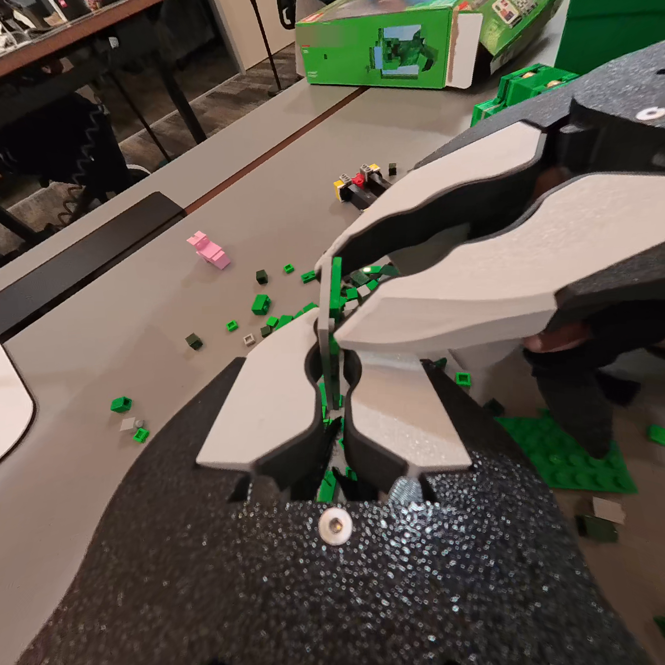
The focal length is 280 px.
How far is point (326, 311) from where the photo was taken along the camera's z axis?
3.56 inches

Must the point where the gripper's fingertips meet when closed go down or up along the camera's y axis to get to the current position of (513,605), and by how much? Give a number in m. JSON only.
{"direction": "down", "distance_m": 0.049}

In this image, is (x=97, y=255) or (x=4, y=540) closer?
(x=4, y=540)

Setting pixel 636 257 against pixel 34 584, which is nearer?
pixel 636 257

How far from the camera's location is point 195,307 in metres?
0.26

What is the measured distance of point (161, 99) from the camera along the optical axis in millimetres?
3095

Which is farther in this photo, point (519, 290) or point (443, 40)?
point (443, 40)

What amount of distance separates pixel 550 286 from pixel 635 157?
0.191 feet

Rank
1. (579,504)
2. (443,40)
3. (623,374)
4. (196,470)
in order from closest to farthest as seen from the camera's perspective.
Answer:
(196,470) < (579,504) < (623,374) < (443,40)

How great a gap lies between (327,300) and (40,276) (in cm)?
45.1

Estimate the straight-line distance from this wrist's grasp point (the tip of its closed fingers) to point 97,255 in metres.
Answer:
0.37

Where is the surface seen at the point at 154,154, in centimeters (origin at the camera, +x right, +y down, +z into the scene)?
(-160.4, -160.4, 251.1)

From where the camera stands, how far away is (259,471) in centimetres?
6.3

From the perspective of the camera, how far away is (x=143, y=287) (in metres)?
0.29

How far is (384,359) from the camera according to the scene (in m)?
0.10

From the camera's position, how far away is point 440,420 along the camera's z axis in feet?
0.24

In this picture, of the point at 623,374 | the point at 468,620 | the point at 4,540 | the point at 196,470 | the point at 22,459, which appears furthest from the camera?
the point at 22,459

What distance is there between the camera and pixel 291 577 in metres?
0.04

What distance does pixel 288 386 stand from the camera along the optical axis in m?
0.08

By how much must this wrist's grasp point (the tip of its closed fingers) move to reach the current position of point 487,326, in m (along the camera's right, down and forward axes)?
(0.039, 0.007, -0.074)

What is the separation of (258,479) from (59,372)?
30.1cm

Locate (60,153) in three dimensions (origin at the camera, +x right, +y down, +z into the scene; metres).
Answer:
(-1.179, -0.777, 1.209)

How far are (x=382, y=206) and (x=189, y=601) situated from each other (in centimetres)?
11.4

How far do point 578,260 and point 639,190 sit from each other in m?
0.03

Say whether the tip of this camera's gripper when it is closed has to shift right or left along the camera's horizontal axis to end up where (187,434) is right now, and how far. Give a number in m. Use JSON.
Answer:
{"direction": "left", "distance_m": 0.036}

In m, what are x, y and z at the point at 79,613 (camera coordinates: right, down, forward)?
(-0.039, 0.043, 0.043)

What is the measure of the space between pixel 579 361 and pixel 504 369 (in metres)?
0.07
